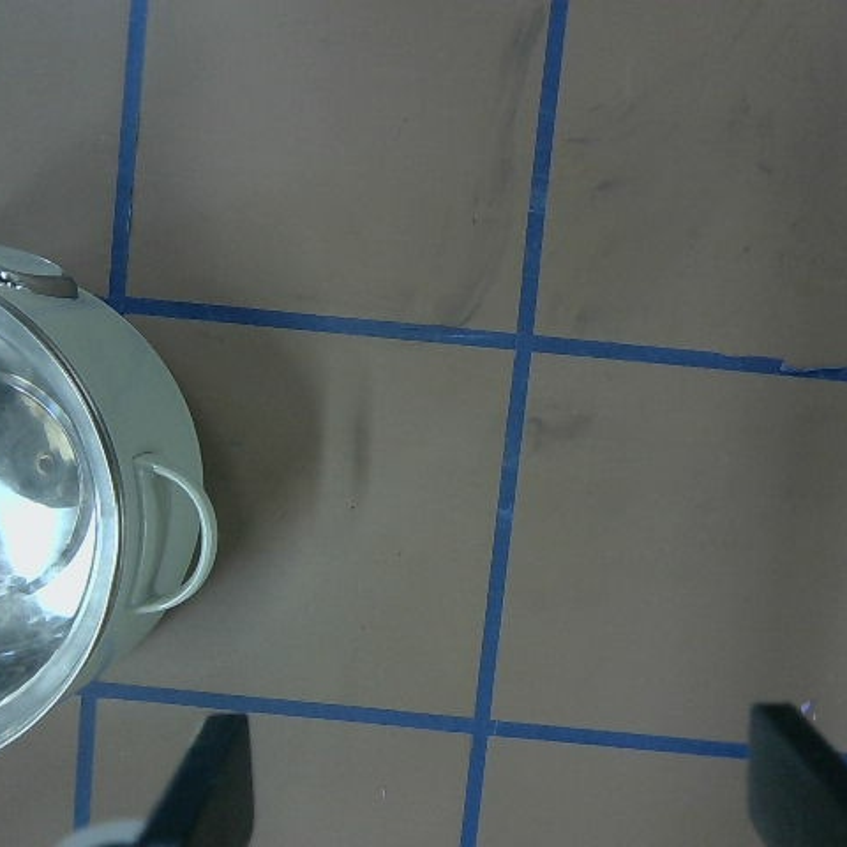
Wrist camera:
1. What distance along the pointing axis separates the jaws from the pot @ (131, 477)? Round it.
21 cm along the approach axis.
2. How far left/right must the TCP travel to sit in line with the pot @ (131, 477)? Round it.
15 cm left.
